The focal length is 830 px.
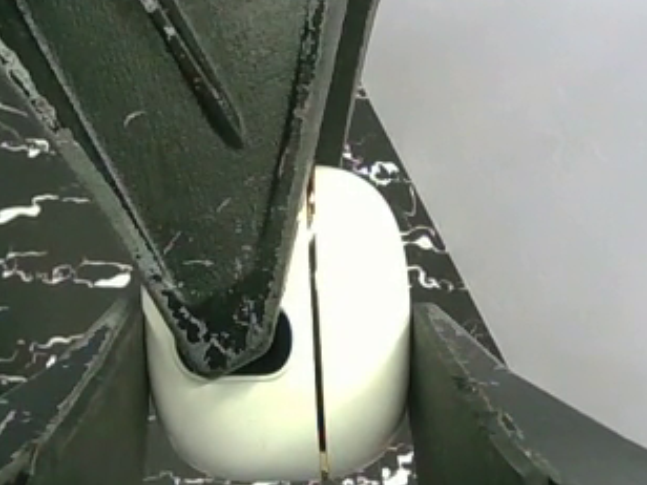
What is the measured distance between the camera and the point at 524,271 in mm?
708

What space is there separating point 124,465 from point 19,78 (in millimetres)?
56

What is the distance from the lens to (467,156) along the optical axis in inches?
29.06

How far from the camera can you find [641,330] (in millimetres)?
637

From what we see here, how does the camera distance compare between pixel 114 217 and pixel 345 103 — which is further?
pixel 345 103

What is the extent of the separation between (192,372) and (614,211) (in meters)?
0.569

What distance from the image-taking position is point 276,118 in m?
0.119

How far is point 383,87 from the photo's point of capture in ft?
2.635

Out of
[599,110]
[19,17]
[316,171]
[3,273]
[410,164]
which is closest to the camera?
[19,17]

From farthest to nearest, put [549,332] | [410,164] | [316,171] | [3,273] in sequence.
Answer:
[410,164]
[549,332]
[3,273]
[316,171]

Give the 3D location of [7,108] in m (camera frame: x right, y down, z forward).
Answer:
(-0.218, -0.093, 0.553)

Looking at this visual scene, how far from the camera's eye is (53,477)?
0.080 meters

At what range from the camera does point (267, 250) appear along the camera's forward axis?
4.77 inches

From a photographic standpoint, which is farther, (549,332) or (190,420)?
(549,332)

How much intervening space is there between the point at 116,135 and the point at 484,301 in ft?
2.127

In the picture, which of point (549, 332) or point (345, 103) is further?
point (549, 332)

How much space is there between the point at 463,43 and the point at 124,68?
64.6 centimetres

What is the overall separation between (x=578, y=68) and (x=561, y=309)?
19.6 cm

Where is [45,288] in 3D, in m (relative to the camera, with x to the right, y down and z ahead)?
(-0.172, 0.028, 0.502)

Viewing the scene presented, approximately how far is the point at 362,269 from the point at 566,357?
0.596m

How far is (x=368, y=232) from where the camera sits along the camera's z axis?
13.4 centimetres

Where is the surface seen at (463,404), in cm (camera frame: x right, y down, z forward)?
(1.6, 1.9, 9.9)

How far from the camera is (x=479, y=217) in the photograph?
2.413 feet
